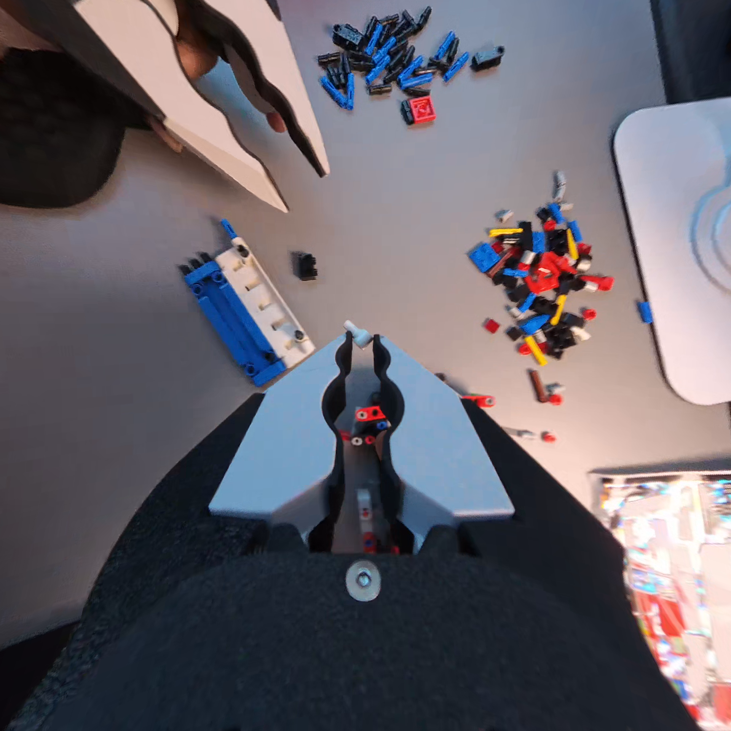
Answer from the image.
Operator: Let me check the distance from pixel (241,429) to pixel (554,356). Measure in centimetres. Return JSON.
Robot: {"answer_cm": 21.8}
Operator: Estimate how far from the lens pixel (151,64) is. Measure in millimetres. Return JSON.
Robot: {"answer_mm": 132}
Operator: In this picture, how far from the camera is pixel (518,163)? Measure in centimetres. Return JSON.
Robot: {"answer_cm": 22.9}
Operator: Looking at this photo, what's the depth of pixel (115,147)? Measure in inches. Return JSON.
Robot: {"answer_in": 8.2}
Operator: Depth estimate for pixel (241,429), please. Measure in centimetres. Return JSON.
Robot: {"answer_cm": 8.3}
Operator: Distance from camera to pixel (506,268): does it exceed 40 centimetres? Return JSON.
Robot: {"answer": false}
